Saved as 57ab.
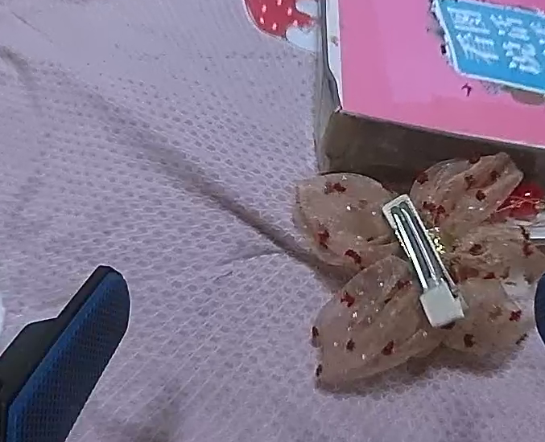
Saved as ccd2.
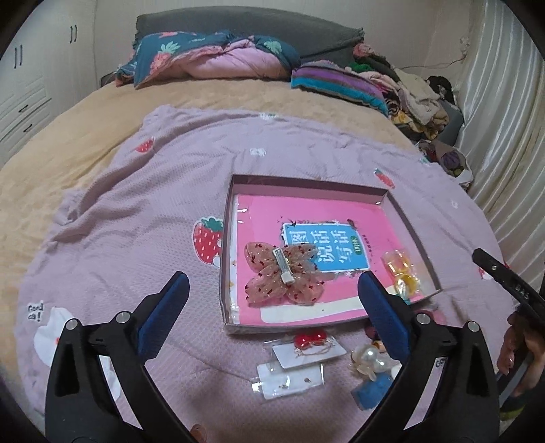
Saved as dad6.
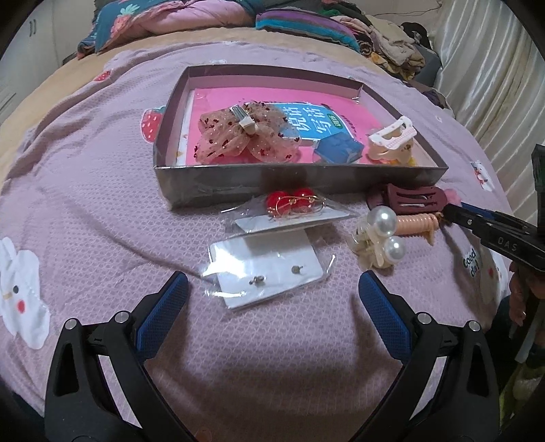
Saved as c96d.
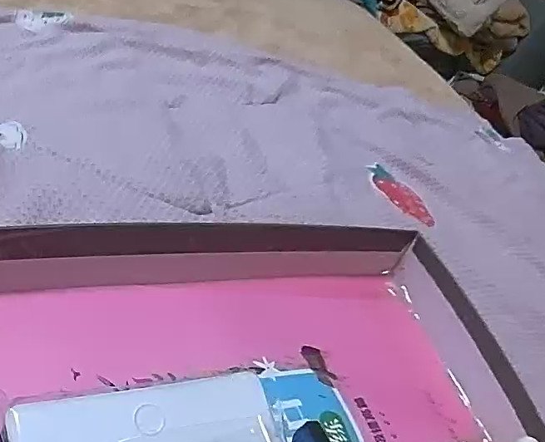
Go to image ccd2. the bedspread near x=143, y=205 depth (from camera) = 28.0 centimetres
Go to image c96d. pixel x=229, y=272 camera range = 26.9 centimetres
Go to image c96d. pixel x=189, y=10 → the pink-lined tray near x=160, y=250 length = 50.4 centimetres
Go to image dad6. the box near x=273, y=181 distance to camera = 13.9 centimetres
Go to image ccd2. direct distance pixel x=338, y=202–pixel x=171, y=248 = 28.9 centimetres
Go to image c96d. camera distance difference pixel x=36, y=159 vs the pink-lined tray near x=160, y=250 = 3.9 centimetres
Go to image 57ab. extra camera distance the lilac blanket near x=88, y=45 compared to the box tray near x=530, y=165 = 3.9 centimetres
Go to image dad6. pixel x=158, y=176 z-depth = 11.4 centimetres
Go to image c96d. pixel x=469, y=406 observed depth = 27.8 centimetres
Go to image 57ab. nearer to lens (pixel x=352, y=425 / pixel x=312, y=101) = Pixel x=352, y=425
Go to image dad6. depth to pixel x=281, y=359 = 10.0 centimetres
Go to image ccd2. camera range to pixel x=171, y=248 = 25.1 centimetres
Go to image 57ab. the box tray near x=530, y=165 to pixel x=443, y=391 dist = 10.8 centimetres
